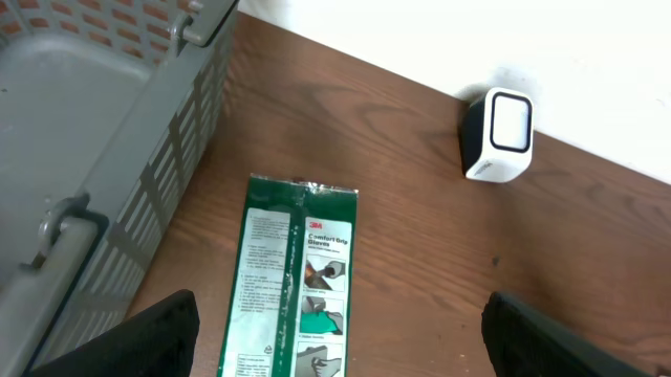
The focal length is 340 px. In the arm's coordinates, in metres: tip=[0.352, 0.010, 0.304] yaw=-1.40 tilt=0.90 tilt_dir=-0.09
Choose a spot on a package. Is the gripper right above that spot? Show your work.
Package: at (287, 325)
Where the gripper would land: (247, 327)
Error right in the image ~ 0.044 m
Error up in the image ~ 0.004 m
Image right, in the arm's axes = (cos(yaw), sin(yaw)) = (cos(-1.40), sin(-1.40)) = (0.170, -0.985)
Image up, in the arm's axes = (-sin(yaw), cos(yaw)) = (0.985, 0.170)
Move = error right * image right + error up * image up = 0.044 * (0.170, -0.985) + 0.004 * (0.985, 0.170) = (0.011, -0.043) m
Target = tip + move = (0.352, 0.010) + (0.011, -0.043) = (0.363, -0.033) m
Distance to move = sqrt(0.011**2 + (-0.043)**2) = 0.044 m
Lined up (within 0.02 m)? 0.044 >= 0.02, so no
